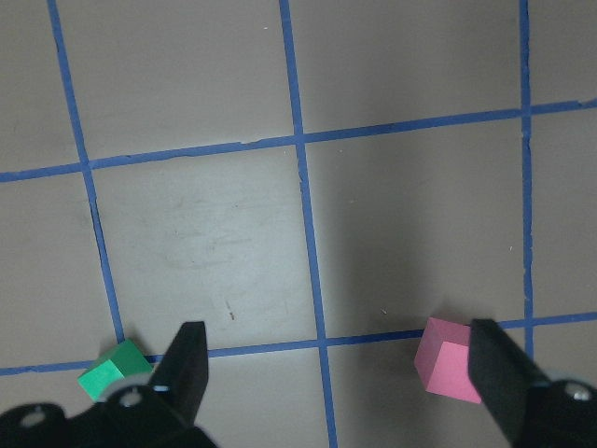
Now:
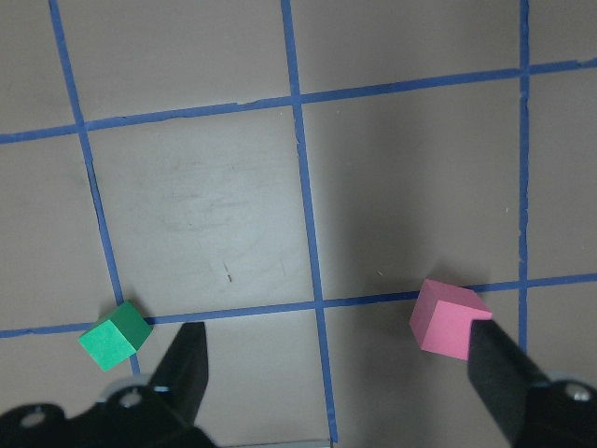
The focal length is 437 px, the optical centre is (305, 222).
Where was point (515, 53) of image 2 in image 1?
[516, 94]
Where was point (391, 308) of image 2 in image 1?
[395, 347]
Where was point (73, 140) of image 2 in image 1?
[77, 178]
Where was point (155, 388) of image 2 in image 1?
on the gripper
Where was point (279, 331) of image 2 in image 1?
[281, 370]
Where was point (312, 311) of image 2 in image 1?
[315, 349]
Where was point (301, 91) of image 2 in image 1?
[304, 131]
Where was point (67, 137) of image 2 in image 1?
[71, 175]
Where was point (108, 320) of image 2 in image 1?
[108, 359]
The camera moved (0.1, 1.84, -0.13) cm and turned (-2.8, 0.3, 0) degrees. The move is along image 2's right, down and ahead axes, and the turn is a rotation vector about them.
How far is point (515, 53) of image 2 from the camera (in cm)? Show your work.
In image 1: (516, 94)
Lens distortion: small
With the camera's turn undone = (516, 94) rotated by (2.8, -0.3, 0) degrees = (516, 71)
Disparity in y = 71 − 53 = 18 px
Pixels from centre = 71 − 222 = -151 px
Depth = (focal length × move down − pixels from centre × move ahead) ÷ disparity = (437 × 1.84 − (-151) × (-0.13)) ÷ 18 = (804.08 − 19.63) ÷ 18 = 784.45 ÷ 18 = 43.6 cm
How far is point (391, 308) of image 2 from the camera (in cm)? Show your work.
In image 1: (395, 347)
Lens distortion: small
With the camera's turn undone = (395, 347) rotated by (2.8, -0.3, 0) degrees = (391, 324)
Disparity in y = 324 − 308 = 16 px
Pixels from centre = 324 − 222 = 102 px
Depth = (focal length × move down − pixels from centre × move ahead) ÷ disparity = (437 × 1.84 − 102 × (-0.13)) ÷ 16 = (804.08 − (-13.26)) ÷ 16 = 817.34 ÷ 16 = 51.1 cm
